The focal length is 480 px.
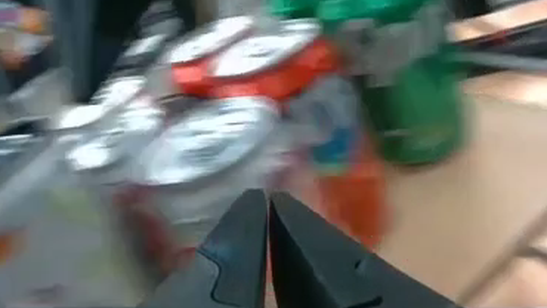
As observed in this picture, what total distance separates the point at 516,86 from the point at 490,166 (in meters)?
0.348

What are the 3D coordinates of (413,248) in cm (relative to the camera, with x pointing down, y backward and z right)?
(4.8, -26.1, 7.1)

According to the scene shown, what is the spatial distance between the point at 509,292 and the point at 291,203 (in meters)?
0.347

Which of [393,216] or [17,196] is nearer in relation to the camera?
[17,196]

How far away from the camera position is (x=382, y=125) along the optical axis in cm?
29.3

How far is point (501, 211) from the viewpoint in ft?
0.851

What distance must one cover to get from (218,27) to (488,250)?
0.192 m

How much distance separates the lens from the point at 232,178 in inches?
6.30

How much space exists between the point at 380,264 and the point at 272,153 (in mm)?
101

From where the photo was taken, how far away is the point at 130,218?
17.9 centimetres

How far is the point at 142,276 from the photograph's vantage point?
0.587 ft

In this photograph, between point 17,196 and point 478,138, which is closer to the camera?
point 17,196

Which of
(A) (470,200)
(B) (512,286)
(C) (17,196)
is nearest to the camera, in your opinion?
(C) (17,196)

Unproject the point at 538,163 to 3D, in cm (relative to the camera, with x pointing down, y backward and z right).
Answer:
(0.5, -27.5, 14.2)

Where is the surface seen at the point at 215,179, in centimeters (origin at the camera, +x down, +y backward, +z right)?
(0.8, -15.8, -2.0)

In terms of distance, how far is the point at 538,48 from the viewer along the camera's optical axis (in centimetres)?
59.7

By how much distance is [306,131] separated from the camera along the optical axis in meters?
0.225

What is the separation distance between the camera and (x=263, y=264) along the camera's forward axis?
0.242 ft

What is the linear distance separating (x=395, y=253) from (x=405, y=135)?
7.2 centimetres

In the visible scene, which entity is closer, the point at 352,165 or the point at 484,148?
the point at 352,165

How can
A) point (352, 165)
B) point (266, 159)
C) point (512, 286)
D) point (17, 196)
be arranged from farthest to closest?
point (512, 286) → point (352, 165) → point (266, 159) → point (17, 196)

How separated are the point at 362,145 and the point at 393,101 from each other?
4.4 cm

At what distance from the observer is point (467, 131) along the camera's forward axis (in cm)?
31.1
